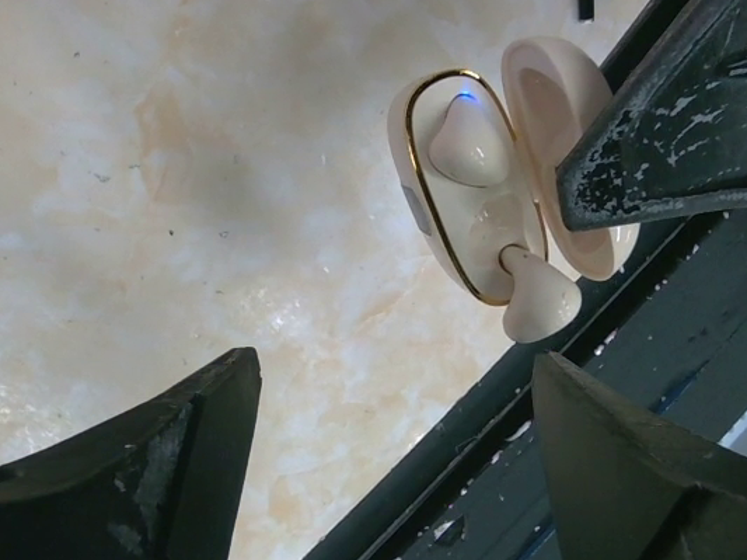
L/R of the cream earbud near column 544, row 301 w.r.t. gripper ... right
the cream earbud near column 544, row 301 depth estimate ... 0.13 m
distance, fingertips to the pale cream charging case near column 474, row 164 ... 0.05 m
